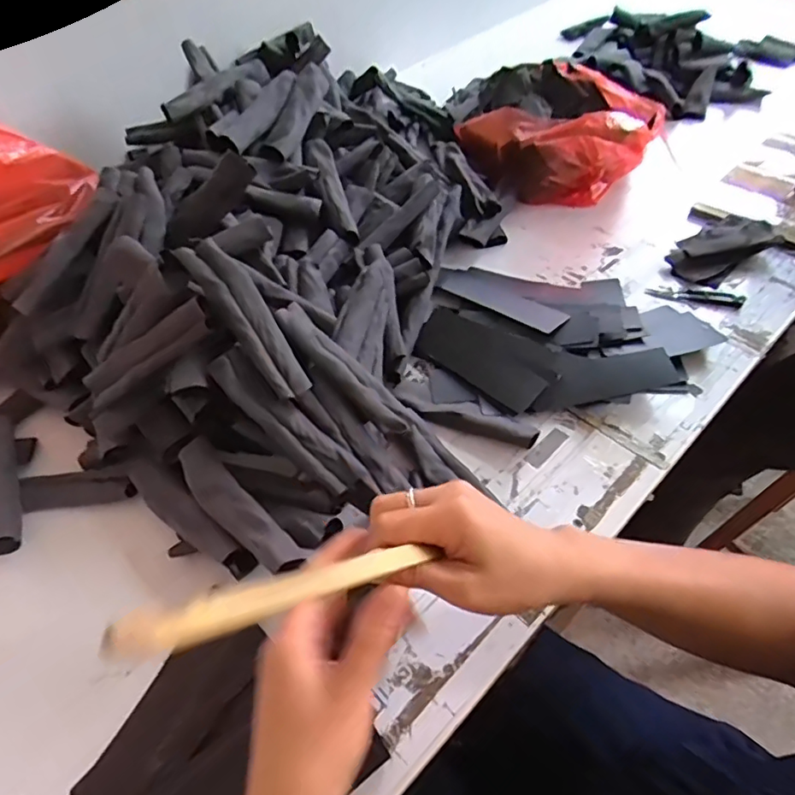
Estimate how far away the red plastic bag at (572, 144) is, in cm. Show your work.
Opposite edges: (492, 182), (605, 75)
Actual size ≈ 22.7 cm
Size in pixels = √((605 − 492)² + (182 − 75)²) = 156 px
Focal length ≈ 540 px
Distance from the camera = focal length × actual size ÷ size in pixels = 540 × 22.7 ÷ 156 = 78.6 cm
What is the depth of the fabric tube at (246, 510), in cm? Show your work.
Opposite edges: (180, 450), (292, 568)
Actual size ≈ 13.0 cm
Size in pixels = √((292 − 180)² + (568 − 450)²) = 163 px
Distance from the camera = focal length × actual size ÷ size in pixels = 540 × 13.0 ÷ 163 = 43.1 cm
